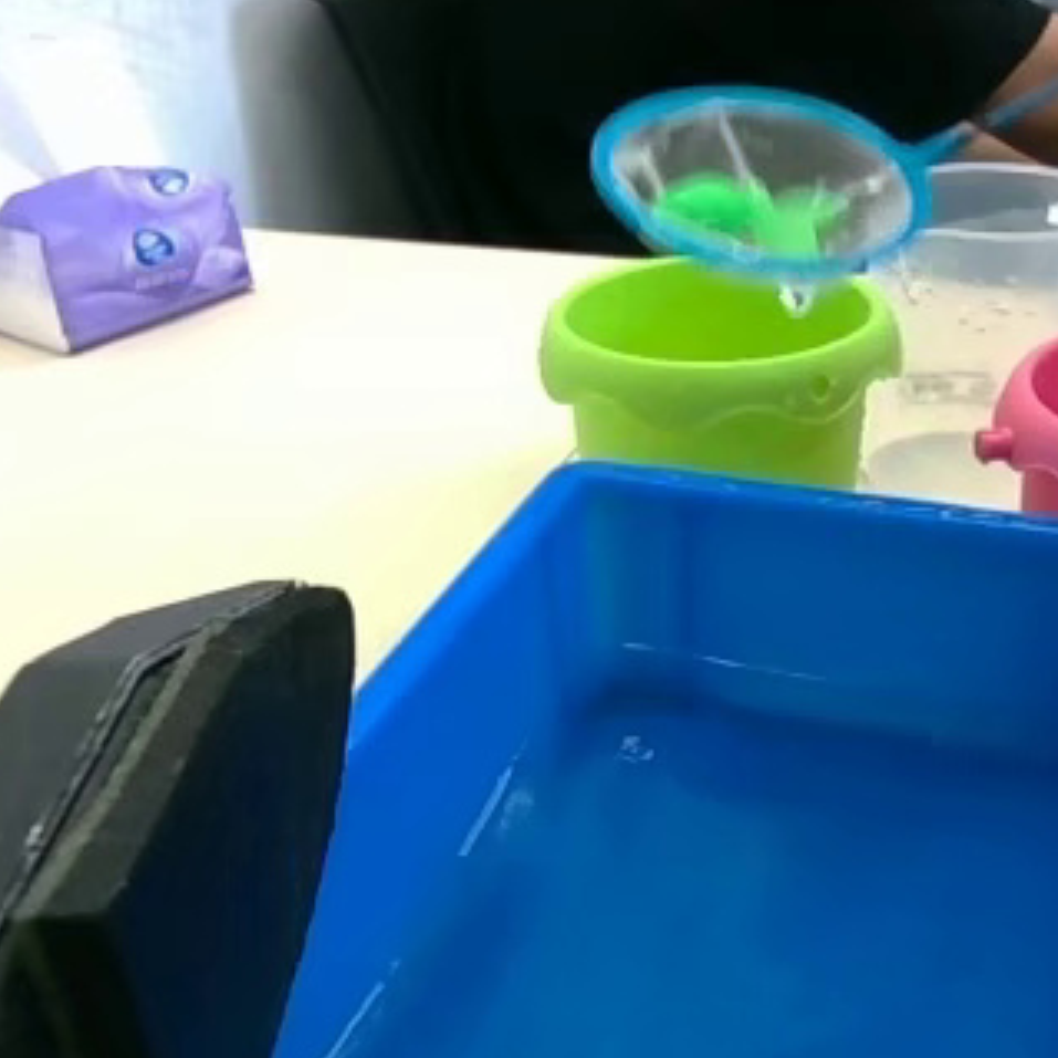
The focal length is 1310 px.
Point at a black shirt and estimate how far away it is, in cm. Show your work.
Position in the image: (611, 1)
Edges: (469, 76), (1009, 76)
Apparent size = 1009 - 469 = 540 px
Real size ≈ 39.0 cm
Depth = focal length · real size / apparent size = 1310 · 39.0 / 540 = 94.6 cm
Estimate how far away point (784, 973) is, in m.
0.29
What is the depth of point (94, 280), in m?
0.64
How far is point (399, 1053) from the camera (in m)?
0.28
